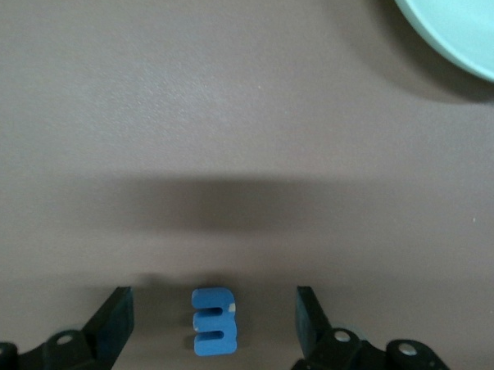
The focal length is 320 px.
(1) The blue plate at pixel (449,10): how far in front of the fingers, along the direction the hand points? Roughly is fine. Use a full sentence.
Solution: Looking down the gripper's axis, the fingertips are behind the blue plate by 2 cm.
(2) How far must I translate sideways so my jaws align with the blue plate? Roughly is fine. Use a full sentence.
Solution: To line the gripper up with the blue plate, it needs to move 13 cm to the right.
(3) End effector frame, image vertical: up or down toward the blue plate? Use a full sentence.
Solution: Pointing the TCP at the blue plate means moving it in the image up.
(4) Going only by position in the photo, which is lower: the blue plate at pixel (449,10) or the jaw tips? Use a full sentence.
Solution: In the photo, the jaw tips appear lower than the blue plate at pixel (449,10).
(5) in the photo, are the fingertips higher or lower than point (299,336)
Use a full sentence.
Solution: The fingertips are higher in the photo.
